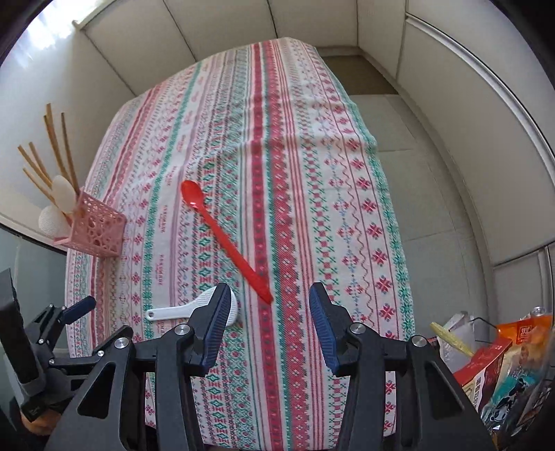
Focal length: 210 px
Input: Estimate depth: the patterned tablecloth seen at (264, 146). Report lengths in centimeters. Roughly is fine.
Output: roughly 26 centimeters
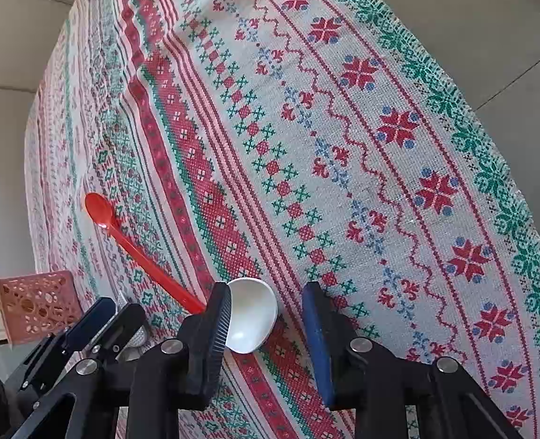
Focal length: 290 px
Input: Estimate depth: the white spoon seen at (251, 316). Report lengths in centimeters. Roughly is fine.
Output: roughly 13 centimeters
